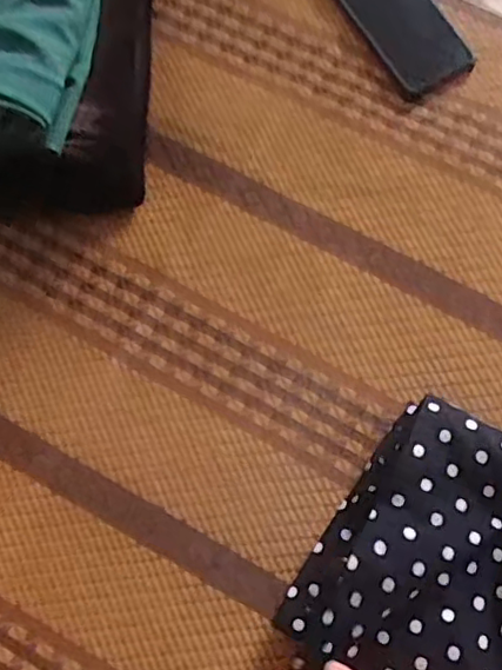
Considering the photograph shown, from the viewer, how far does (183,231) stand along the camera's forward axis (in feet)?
2.08

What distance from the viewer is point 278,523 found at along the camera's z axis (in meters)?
0.54

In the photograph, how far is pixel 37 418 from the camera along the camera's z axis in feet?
1.93

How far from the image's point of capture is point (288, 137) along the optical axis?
65.2cm

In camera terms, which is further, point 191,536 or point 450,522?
point 191,536

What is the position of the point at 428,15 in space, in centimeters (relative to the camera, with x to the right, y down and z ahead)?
(16.5, -29.3, 66.7)

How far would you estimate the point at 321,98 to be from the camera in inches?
26.11

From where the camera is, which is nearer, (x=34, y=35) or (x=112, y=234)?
(x=34, y=35)

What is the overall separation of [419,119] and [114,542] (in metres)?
0.45

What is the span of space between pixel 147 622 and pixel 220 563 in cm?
6.8

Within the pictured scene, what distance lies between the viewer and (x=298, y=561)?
53.0cm

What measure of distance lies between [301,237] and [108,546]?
0.30 m

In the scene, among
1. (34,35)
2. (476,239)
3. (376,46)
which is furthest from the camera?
(376,46)

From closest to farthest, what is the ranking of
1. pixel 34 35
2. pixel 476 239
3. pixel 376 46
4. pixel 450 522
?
pixel 450 522
pixel 34 35
pixel 476 239
pixel 376 46

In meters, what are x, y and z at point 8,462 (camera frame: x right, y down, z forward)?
(-0.190, 0.102, 0.581)

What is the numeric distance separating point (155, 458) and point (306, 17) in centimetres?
43.6

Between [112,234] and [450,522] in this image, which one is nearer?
[450,522]

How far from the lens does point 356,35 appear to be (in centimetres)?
67.6

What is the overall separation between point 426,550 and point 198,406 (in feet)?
0.71

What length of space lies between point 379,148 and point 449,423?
0.27 metres

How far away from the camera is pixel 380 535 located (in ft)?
1.51

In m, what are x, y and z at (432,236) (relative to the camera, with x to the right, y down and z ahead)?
(0.155, -0.084, 0.605)

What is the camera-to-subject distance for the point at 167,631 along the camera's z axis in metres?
0.52
